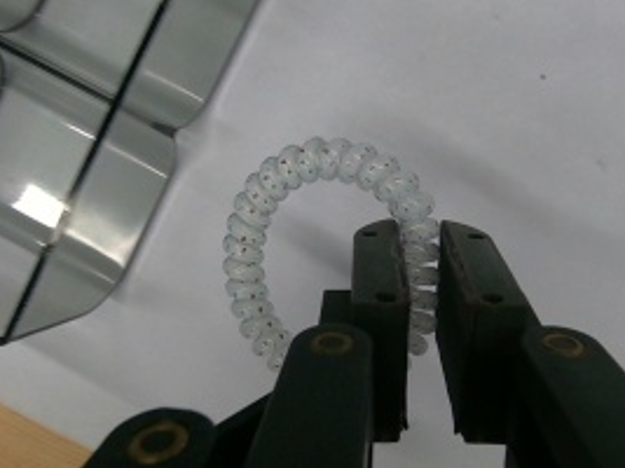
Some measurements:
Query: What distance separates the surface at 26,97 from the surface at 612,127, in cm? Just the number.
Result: 17.9
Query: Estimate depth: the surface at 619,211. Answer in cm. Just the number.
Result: 14.2
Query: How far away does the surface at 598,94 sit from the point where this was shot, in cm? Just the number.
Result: 14.2
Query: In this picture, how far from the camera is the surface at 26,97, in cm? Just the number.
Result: 17.0
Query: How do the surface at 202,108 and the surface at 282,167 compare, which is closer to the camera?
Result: surface at 282,167
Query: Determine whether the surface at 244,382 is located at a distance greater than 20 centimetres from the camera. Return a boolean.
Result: false
